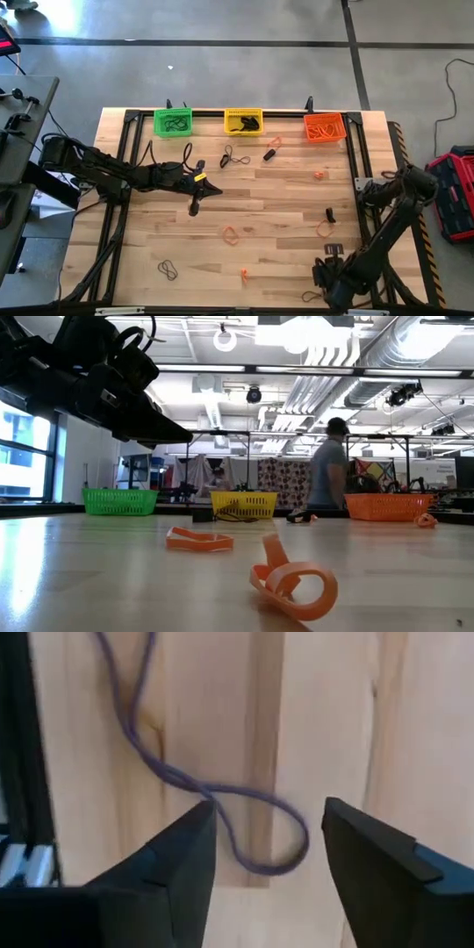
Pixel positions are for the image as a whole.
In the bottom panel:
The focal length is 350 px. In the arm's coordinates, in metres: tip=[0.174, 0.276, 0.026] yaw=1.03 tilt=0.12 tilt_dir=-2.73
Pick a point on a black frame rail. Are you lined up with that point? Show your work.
Black frame rail: at (2, 721)
Spot straight below the gripper: (275, 777)
Error right in the picture ≈ -0.107 m
Error up in the picture ≈ 0.021 m
Picture right, in the arm's axes = (cos(yaw), sin(yaw)) = (cos(1.03), sin(1.03)) = (0.515, 0.857)
Picture up, in the arm's axes = (-sin(yaw), cos(yaw)) = (-0.857, 0.515)
Move = error right × picture right + error up × picture up = -0.107 × (0.515, 0.857) + 0.021 × (-0.857, 0.515) = (-0.073, -0.081) m
New position = tip + move = (0.174, 0.276) + (-0.073, -0.081) = (0.101, 0.195) m
Length of the move = √((-0.073)² + (-0.081)²) = 0.109 m
Lined up (within 0.02 m)? 0.109 ≥ 0.02, so no
